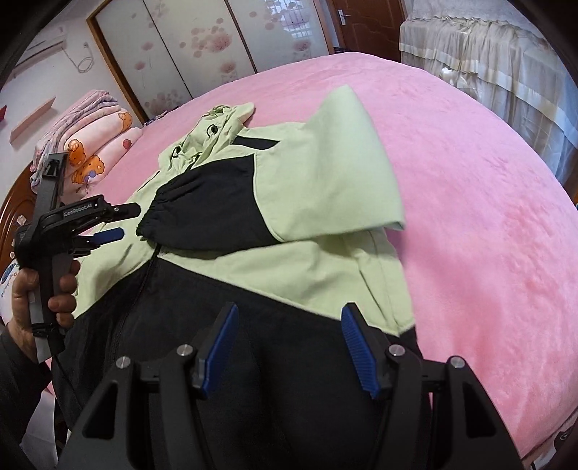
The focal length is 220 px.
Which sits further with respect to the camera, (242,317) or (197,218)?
(197,218)

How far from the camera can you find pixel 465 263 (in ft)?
0.462

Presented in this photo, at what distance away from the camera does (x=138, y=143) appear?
0.982 metres

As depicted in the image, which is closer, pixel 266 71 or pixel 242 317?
pixel 242 317

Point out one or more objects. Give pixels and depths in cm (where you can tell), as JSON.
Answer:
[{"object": "cuff", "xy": [202, 217], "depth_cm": 25.6}, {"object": "pink bed cover", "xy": [488, 181]}]

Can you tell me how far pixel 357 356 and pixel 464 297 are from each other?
4.49 inches

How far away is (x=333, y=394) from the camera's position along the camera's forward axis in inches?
4.52

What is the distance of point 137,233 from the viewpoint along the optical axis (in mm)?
292

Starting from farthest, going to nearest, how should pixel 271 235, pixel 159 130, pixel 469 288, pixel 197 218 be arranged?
pixel 159 130 → pixel 197 218 → pixel 271 235 → pixel 469 288

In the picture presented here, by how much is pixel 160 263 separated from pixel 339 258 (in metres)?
0.212

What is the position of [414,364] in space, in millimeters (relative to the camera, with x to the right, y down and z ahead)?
(46, 43, 63)

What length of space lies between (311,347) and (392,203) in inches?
4.53

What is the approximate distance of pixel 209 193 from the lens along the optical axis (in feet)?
0.925

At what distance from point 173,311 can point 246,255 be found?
0.297 feet

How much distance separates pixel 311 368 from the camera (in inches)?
5.05

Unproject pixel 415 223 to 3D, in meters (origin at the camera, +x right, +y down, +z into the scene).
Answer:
(0.117, -0.023, 0.176)

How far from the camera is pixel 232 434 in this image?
0.111m

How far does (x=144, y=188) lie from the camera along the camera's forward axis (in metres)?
0.374
